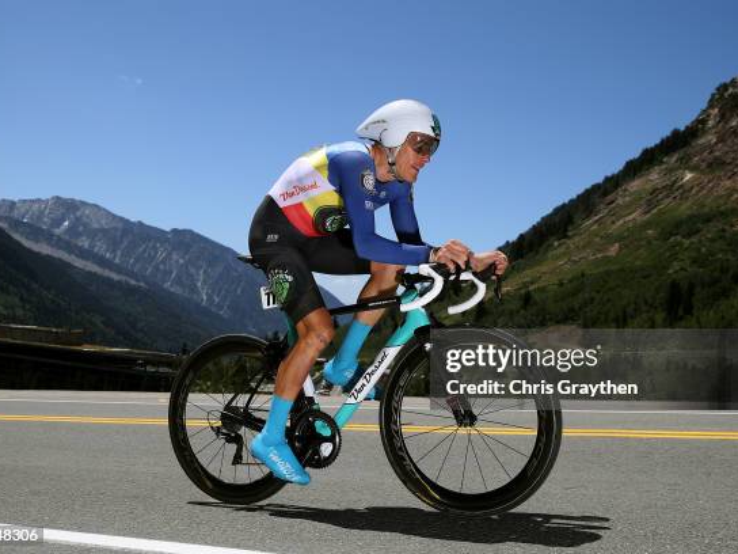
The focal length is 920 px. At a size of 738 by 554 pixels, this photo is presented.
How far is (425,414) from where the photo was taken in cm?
490

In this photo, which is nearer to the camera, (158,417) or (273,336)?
(273,336)

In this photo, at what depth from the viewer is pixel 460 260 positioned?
4.49 meters

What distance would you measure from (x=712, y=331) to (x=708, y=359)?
53 cm

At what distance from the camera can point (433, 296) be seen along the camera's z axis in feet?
15.4

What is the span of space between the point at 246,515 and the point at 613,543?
1864mm

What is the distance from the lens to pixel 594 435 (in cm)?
820

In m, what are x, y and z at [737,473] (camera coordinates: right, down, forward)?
(2.39, 1.27, 5.99)

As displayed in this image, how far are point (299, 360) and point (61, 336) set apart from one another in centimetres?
1928

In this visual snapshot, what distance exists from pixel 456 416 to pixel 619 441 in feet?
10.8

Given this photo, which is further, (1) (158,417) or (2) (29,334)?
(2) (29,334)

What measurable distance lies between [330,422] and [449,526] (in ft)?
2.78

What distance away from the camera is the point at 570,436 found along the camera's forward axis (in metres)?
8.09

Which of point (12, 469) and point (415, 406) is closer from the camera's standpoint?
point (415, 406)

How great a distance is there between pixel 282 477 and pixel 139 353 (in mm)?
15558

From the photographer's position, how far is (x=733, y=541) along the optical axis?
4055 millimetres

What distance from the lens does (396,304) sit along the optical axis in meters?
4.91

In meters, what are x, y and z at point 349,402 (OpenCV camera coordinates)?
(-0.11, 0.67, 4.89)

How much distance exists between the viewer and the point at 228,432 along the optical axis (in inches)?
214

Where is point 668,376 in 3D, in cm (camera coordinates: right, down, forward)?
(453, 151, 1398)

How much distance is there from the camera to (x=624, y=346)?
15.2 metres

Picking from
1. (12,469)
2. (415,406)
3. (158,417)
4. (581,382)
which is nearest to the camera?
(415,406)

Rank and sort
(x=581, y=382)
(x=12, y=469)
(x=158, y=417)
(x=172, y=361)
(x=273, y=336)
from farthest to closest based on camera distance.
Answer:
(x=172, y=361)
(x=581, y=382)
(x=158, y=417)
(x=12, y=469)
(x=273, y=336)
